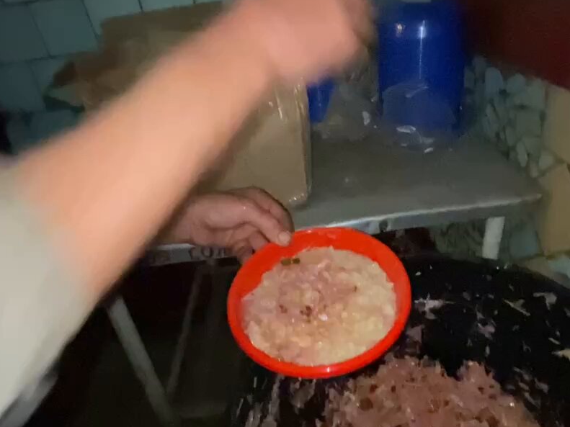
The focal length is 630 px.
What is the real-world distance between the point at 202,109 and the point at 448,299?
1.44 feet

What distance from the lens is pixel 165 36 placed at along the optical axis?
0.77 m

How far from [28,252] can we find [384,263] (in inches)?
16.6

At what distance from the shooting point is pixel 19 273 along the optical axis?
265 millimetres

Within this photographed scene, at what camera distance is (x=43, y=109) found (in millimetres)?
1064

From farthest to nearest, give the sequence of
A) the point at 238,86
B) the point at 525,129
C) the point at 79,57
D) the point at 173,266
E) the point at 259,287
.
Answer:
the point at 173,266, the point at 79,57, the point at 525,129, the point at 259,287, the point at 238,86

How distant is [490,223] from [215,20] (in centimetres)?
53

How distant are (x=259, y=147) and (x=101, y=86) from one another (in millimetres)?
205

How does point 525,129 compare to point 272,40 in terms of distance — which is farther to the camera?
point 525,129

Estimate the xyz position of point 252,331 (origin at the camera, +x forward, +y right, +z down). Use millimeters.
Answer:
(579, -29, 107)

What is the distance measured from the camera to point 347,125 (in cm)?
89

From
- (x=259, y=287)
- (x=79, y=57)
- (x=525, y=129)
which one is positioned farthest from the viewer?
(x=79, y=57)

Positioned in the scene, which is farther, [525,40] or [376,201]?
[376,201]

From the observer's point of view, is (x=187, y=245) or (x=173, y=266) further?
(x=173, y=266)

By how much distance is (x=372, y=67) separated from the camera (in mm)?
892

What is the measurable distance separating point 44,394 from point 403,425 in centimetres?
45

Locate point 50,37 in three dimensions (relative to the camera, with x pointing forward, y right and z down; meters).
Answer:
(0.99, -0.35, -0.27)

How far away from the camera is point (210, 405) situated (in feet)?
3.59

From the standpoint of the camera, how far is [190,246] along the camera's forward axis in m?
0.77

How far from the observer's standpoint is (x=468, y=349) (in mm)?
691

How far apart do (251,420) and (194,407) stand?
1.81 ft

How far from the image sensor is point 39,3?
3.17 ft

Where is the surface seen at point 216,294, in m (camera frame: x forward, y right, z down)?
(1.26, -0.13, 0.16)
